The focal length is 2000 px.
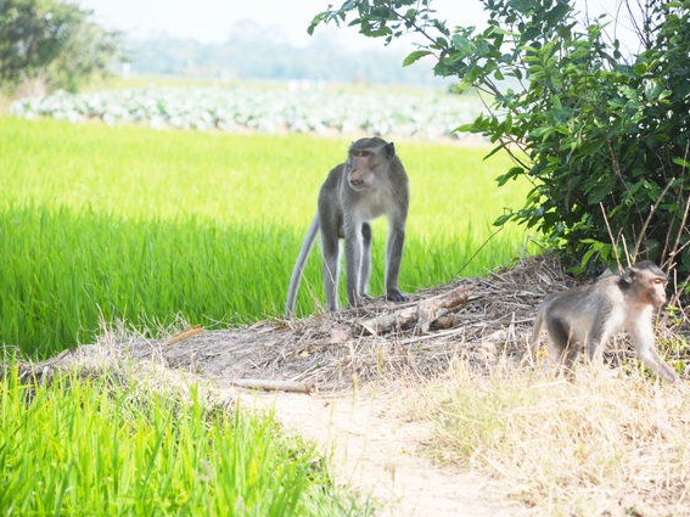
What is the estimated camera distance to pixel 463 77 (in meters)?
12.2

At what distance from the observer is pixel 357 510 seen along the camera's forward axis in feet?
24.5

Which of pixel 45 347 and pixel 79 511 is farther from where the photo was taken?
pixel 45 347

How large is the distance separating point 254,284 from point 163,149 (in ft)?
94.6

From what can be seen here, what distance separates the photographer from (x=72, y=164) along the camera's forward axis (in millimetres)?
36452

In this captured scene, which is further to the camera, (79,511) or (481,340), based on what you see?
(481,340)

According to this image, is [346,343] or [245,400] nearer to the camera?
[245,400]

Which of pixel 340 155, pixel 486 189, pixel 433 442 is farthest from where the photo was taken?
pixel 340 155

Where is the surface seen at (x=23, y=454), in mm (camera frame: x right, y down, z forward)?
(-1291, 787, 8051)

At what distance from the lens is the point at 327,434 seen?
8.99m

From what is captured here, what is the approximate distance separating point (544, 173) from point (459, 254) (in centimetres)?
654

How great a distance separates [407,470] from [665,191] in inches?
117

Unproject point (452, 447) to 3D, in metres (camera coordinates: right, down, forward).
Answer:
(0.48, 0.84, 8.92)

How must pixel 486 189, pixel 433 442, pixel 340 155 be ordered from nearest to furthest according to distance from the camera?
pixel 433 442 → pixel 486 189 → pixel 340 155

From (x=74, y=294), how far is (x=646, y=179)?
5966 mm

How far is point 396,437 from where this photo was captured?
9.51 m

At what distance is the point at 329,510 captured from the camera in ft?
24.3

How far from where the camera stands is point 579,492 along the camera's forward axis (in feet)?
25.8

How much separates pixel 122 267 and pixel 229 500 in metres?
11.2

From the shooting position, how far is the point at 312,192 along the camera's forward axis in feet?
101

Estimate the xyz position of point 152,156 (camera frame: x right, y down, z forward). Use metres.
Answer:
(-4.05, -2.16, 42.23)

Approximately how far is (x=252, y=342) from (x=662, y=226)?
9.71 feet

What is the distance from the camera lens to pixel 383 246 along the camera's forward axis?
21.4 metres
